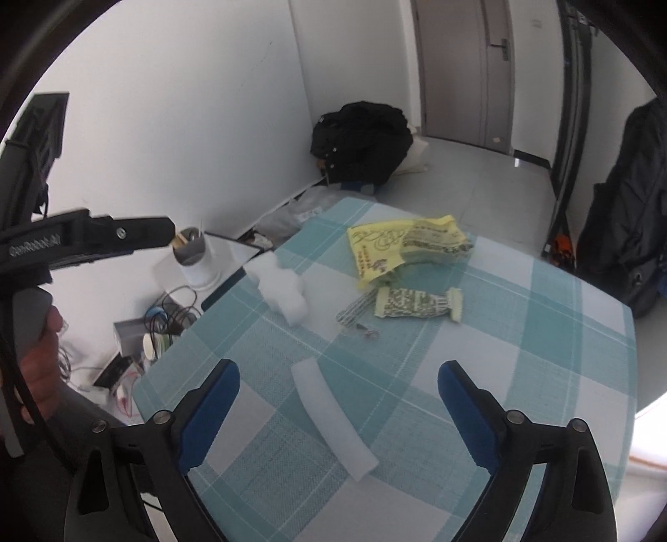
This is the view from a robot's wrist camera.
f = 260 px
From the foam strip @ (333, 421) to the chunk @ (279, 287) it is 126 millimeters.
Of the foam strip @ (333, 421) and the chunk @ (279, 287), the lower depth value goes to the foam strip.
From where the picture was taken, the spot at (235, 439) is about 160 millimeters away.
